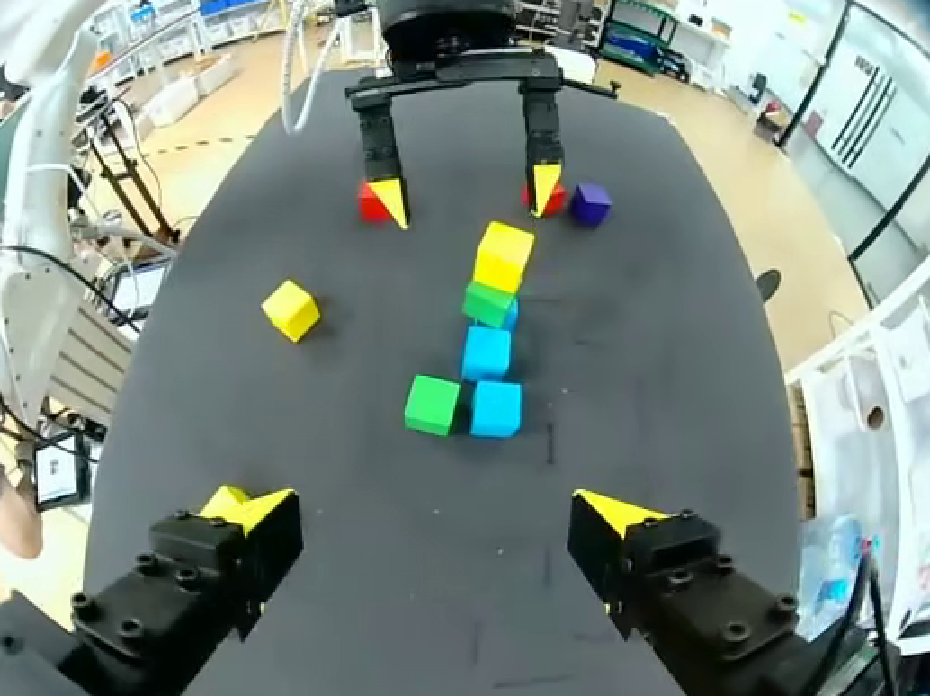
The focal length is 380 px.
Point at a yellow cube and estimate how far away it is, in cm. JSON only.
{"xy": [290, 308], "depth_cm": 26.6}
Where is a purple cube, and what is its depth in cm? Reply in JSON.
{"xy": [590, 200], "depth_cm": 34.1}
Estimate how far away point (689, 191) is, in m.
0.420
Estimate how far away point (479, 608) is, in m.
0.215
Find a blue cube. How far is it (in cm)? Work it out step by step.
Position in the image: (495, 398)
Endpoints: (494, 436), (499, 382)
Apparent size = sqrt((499 - 494)^2 + (436 - 382)^2) = 54 px
True size ≈ 3.6 cm
Depth = focal length * true size / apparent size = 380 * 3.6 / 54 = 25.3 cm
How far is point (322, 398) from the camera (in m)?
0.271
